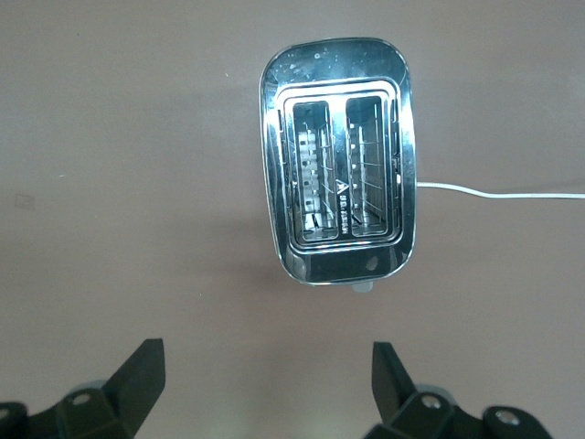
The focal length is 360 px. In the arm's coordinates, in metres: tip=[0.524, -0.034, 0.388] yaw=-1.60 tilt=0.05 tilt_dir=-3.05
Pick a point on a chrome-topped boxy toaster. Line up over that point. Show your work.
Chrome-topped boxy toaster: at (335, 112)
Going straight down, the gripper lands at: (281, 244)
Gap right in the picture ≈ 0.057 m
Gap up in the picture ≈ 0.134 m
Picture right, in the arm's axes = (cos(yaw), sin(yaw)) = (cos(-1.60), sin(-1.60)) = (-0.029, -1.000)
Picture up, in the arm's axes = (-sin(yaw), cos(yaw)) = (1.000, -0.029)
Move = gap right × picture right + gap up × picture up = 0.057 × (-0.029, -1.000) + 0.134 × (1.000, -0.029) = (0.132, -0.061) m
Goal = tip + move = (0.524, -0.034) + (0.132, -0.061) = (0.656, -0.095) m
Distance to move = √(0.132² + (-0.061)²) = 0.145 m
Lined up before the move (within 0.02 m)? 0.145 ≥ 0.02, so no
